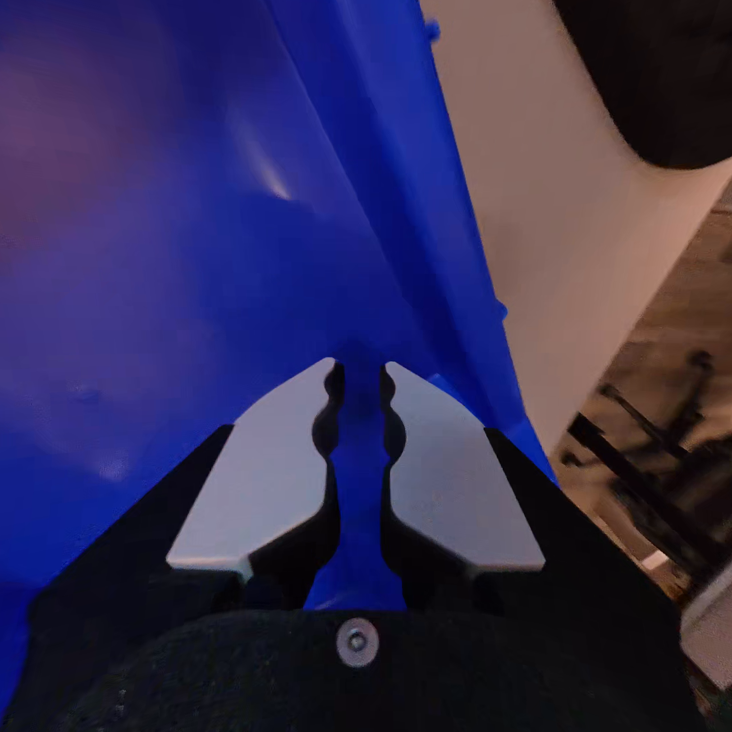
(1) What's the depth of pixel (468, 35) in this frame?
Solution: 0.121 metres
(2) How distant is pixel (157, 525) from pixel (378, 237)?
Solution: 0.120 metres
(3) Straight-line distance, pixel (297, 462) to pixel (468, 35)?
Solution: 0.139 metres
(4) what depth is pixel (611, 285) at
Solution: 0.196 metres
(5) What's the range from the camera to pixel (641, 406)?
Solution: 1.640 metres
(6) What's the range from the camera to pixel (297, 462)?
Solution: 0.081 metres
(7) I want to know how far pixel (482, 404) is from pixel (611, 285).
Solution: 0.111 metres
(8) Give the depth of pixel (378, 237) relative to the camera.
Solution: 0.144 metres
